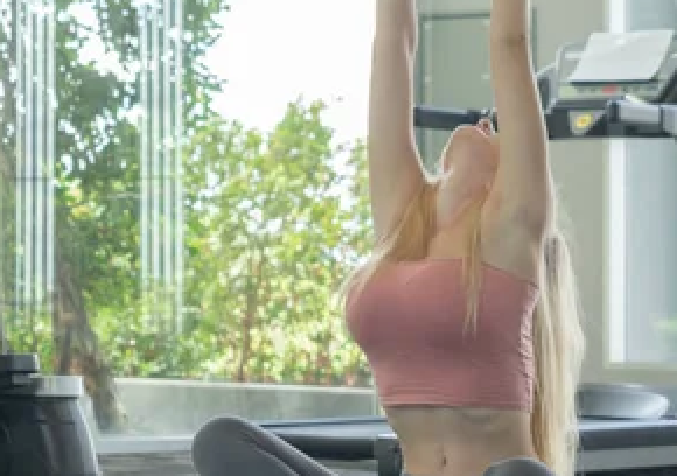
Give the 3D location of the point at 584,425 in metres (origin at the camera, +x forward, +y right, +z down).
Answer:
(6.64, 0.73, 0.56)

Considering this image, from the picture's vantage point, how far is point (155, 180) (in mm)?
8269

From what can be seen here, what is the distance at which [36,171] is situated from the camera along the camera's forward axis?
7902 millimetres

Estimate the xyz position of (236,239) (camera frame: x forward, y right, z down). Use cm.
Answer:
(854, -39, 0)

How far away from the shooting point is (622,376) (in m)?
8.45

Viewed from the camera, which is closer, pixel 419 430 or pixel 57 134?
pixel 419 430

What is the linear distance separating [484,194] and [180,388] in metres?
5.05

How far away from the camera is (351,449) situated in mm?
6365

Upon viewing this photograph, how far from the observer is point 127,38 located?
8.14 metres

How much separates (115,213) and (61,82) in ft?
1.74

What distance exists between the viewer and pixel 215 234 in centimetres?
848

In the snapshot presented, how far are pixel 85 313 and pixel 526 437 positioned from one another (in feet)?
15.8

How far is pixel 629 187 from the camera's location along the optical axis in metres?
8.59

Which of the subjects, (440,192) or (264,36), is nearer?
(440,192)

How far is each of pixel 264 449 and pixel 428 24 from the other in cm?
594

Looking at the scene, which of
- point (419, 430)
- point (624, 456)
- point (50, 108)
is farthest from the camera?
point (50, 108)

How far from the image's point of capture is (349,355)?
903cm

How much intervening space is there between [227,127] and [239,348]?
33.5 inches

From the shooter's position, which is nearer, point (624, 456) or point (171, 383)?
point (624, 456)

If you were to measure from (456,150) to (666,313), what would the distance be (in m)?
5.14

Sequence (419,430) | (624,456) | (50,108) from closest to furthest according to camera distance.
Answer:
(419,430) → (624,456) → (50,108)

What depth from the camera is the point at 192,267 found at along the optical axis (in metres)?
8.39

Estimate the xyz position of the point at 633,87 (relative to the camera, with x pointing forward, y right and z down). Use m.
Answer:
(7.04, 0.93, -0.47)
